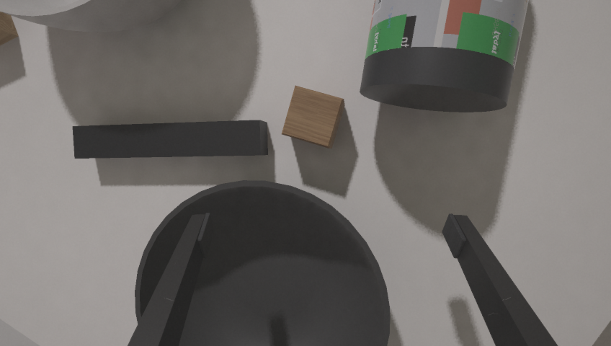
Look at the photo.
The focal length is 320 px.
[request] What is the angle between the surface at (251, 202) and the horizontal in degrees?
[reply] 46
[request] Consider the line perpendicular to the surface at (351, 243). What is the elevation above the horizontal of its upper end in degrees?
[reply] 32
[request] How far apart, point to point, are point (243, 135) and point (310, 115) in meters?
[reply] 0.045
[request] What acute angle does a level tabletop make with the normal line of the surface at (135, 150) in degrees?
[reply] 90
